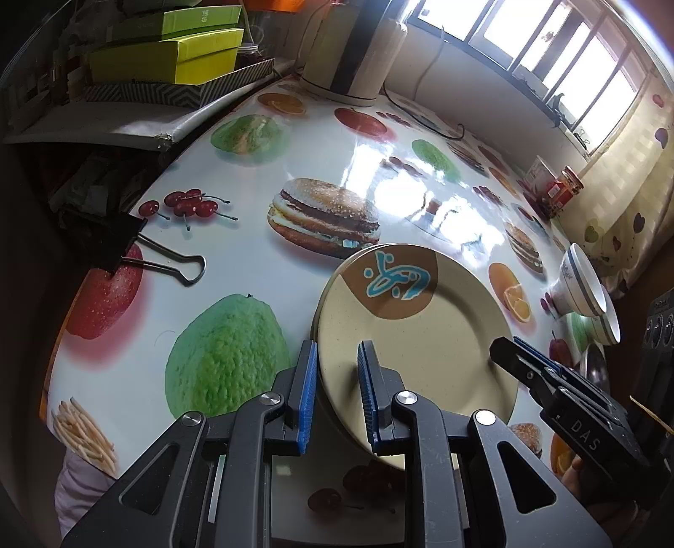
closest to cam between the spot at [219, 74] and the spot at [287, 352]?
the spot at [287, 352]
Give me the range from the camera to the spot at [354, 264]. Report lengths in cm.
about 15.0 cm
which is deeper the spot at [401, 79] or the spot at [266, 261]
the spot at [401, 79]
